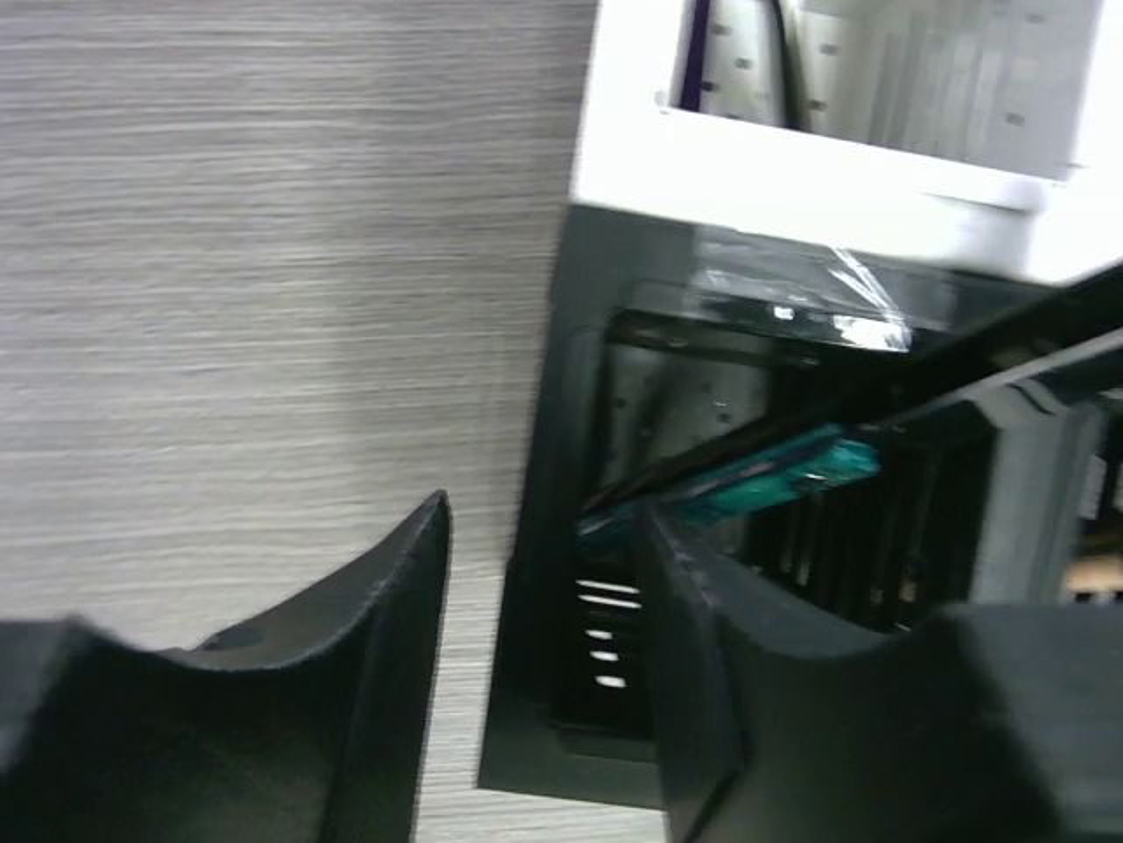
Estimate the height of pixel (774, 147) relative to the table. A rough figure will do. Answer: 13 cm.
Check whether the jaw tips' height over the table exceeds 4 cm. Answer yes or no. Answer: Yes.
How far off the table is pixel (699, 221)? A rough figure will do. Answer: 13 cm.
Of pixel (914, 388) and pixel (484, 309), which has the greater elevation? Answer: Pixel (914, 388).
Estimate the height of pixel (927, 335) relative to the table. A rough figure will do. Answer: 13 cm.
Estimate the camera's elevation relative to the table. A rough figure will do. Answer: 25 cm.
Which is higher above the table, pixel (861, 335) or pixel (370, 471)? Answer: Pixel (861, 335).
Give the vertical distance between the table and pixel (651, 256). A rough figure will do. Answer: 13 cm.
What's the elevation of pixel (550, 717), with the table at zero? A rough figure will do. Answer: 12 cm.
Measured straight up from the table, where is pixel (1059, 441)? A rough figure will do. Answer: 13 cm.
